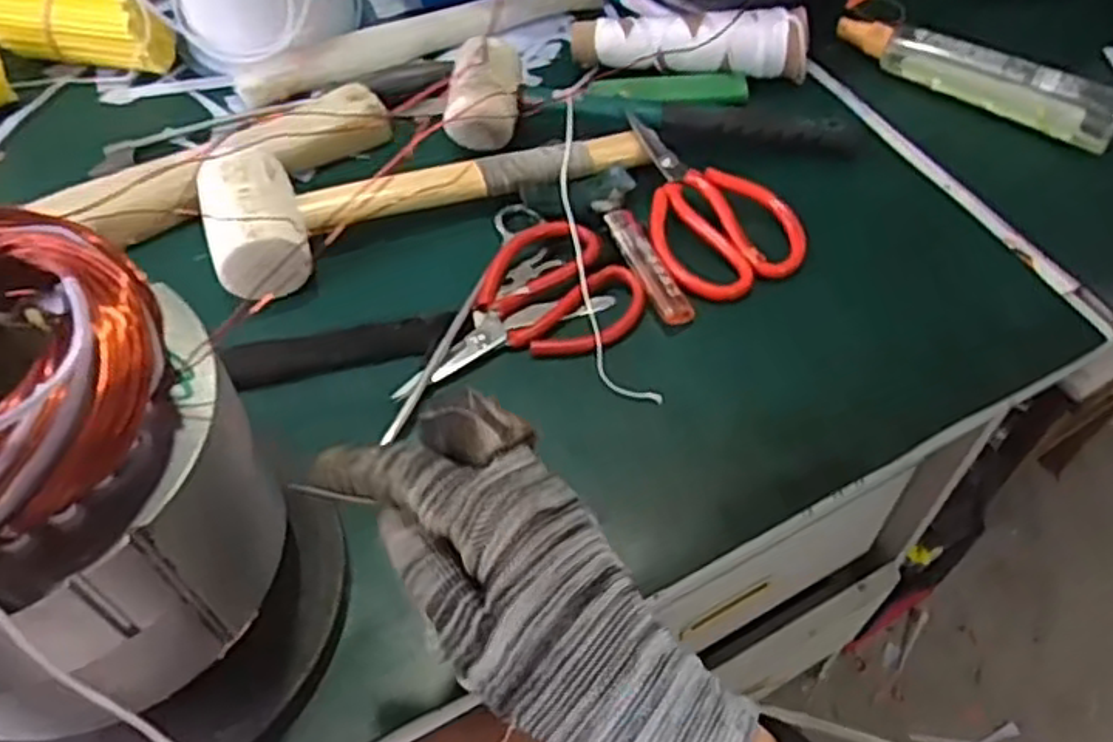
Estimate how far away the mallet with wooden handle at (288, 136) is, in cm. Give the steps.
Edges: (79, 223), (389, 110)
True size: about 21.8 cm
Apparent size = sqrt((389 - 79)^2 + (223 - 110)^2) = 330 px
Focal length: about 860 px
Depth = focal length * true size / apparent size = 860 * 21.8 / 330 = 56.8 cm
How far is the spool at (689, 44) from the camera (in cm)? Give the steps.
Edges: (571, 29), (808, 44)
True size: about 17.9 cm
Apparent size = sqrt((808 - 571)^2 + (44 - 29)^2) = 237 px
Depth = focal length * true size / apparent size = 860 * 17.9 / 237 = 65.0 cm
